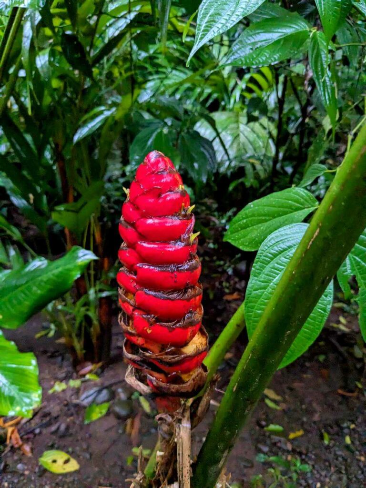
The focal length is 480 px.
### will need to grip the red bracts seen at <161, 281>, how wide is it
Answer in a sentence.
The estimated width of the red bracts seen at <161, 281> is 7.2 centimetres.

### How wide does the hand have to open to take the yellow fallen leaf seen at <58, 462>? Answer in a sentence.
For the yellow fallen leaf seen at <58, 462>, the width is 4.4 centimetres.

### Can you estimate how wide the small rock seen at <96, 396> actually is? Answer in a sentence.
The real-world width of the small rock seen at <96, 396> is close to 3.8 centimetres.

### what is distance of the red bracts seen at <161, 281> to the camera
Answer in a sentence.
The z-distance from the camera to the red bracts seen at <161, 281> is 42.1 centimetres.

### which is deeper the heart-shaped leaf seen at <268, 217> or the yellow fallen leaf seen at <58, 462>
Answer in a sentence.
In this photo, of the heart-shaped leaf seen at <268, 217> and the yellow fallen leaf seen at <58, 462>, the more distant one is the yellow fallen leaf.

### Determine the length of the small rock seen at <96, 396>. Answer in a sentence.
Lengthwise, the small rock seen at <96, 396> comes in at around 7.6 centimetres.

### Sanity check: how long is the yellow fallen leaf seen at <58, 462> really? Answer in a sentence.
The length of the yellow fallen leaf seen at <58, 462> is about 7.6 centimetres.

